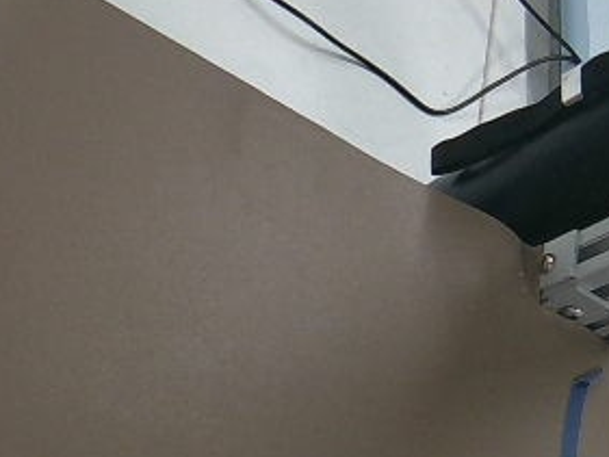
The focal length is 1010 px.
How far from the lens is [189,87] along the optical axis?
42.1 centimetres

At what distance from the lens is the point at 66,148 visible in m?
0.375

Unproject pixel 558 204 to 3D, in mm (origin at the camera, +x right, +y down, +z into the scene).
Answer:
(122, -11, 494)

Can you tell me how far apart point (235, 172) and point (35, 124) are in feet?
0.278

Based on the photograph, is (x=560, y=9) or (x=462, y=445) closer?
(x=462, y=445)

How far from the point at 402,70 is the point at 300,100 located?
9.4cm

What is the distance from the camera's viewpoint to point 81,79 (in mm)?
391

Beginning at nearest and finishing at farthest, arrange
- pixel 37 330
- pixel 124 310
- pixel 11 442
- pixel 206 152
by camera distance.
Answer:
pixel 11 442 → pixel 37 330 → pixel 124 310 → pixel 206 152

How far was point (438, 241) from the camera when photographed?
1.536ft

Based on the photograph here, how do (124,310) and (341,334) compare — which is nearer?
(124,310)

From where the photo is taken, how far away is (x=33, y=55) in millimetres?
383

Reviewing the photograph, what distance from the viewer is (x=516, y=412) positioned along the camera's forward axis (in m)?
0.454

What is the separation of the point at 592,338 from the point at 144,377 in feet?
0.805

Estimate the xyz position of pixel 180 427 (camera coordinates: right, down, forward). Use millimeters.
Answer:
(-44, 72, 357)

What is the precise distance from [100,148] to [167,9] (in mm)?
212

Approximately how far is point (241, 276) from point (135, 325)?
5.4 centimetres

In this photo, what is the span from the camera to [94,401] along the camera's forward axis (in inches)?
13.45

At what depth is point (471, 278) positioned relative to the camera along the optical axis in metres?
0.471

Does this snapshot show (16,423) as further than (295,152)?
No

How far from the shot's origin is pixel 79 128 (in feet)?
1.253

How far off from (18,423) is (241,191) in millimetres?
138

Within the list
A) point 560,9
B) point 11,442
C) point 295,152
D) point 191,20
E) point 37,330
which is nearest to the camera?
point 11,442

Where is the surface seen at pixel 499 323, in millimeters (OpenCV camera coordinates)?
(90, 44, 470)
